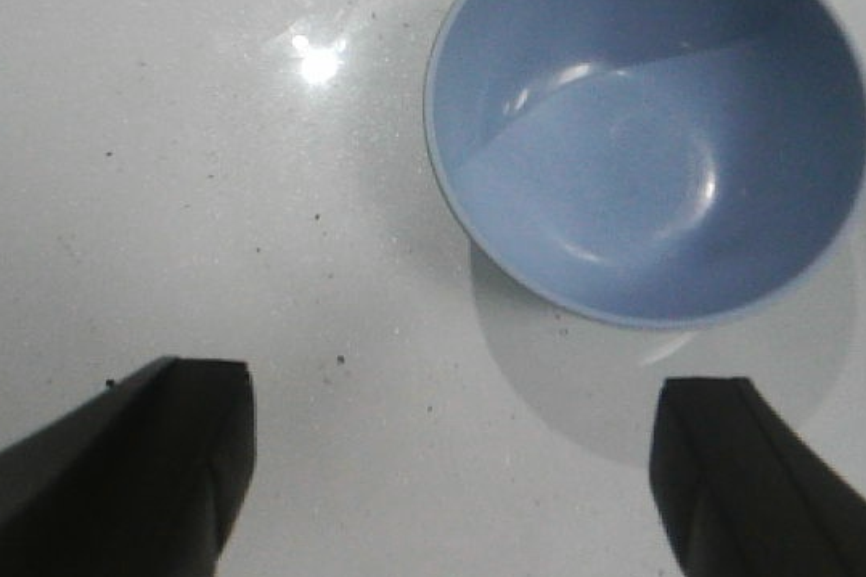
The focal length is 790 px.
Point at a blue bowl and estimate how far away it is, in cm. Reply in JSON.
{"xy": [646, 97], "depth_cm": 29.3}
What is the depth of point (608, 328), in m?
0.275
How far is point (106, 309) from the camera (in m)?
0.277
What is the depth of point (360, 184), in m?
0.290
